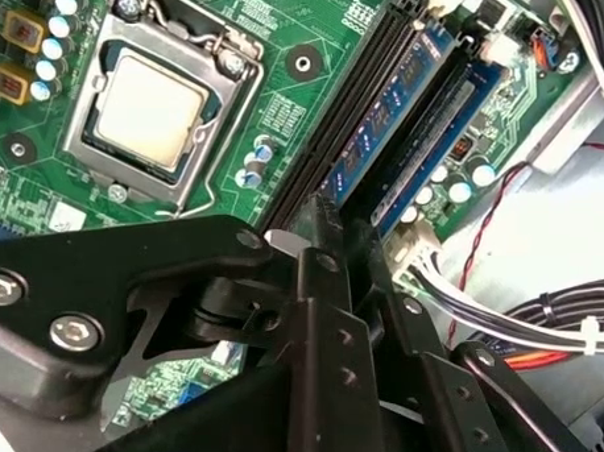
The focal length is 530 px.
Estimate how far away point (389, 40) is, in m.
0.16
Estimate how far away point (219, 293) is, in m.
0.11
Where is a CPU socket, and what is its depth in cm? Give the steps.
Location: (173, 78)
Endpoints: (108, 183), (198, 5)
Size in pixels = √((198 − 108)² + (183 − 5)²) = 199 px
Actual size ≈ 6.9 cm
Depth = focal length × actual size ÷ size in pixels = 530 × 6.9 ÷ 199 = 18.4 cm
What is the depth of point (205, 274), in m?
0.10
